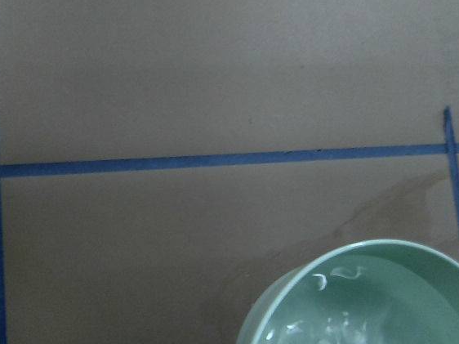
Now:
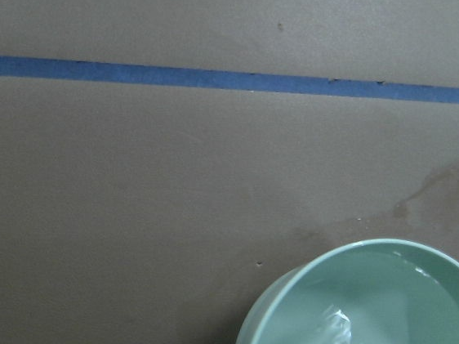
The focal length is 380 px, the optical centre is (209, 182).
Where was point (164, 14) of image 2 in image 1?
[176, 123]
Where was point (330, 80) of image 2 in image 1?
[285, 152]
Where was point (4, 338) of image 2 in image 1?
[98, 331]
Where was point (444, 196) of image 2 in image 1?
[368, 220]
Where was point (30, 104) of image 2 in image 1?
[101, 189]
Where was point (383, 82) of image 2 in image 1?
[321, 150]
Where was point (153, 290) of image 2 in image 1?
[183, 296]
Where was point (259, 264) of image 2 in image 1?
[247, 275]
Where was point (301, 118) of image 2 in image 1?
[268, 179]
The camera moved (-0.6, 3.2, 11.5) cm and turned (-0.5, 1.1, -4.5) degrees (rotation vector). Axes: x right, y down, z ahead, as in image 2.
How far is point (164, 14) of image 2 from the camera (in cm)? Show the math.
In image 1: (176, 123)
Lens distortion: small
Without the rotation = (176, 123) rotated by (0.5, -1.1, 4.5) degrees = (173, 117)
Shift in y = 117 - 14 = 103 px
Pixels from centre = 117 - 182 = -65 px
Depth = (focal length * move down - pixels from centre * move ahead) / shift = (380 * 3.2 - (-65) * 11.5) / 103 = (1216 - (-747.5)) / 103 = 1963.5 / 103 = 19.1 cm
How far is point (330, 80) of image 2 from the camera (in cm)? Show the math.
In image 1: (285, 152)
Lens distortion: small
Without the rotation = (285, 152) rotated by (0.5, -1.1, 4.5) degrees = (280, 155)
Shift in y = 155 - 80 = 75 px
Pixels from centre = 155 - 182 = -27 px
Depth = (focal length * move down - pixels from centre * move ahead) / shift = (380 * 3.2 - (-27) * 11.5) / 75 = (1216 - (-310.5)) / 75 = 1526.5 / 75 = 20.4 cm
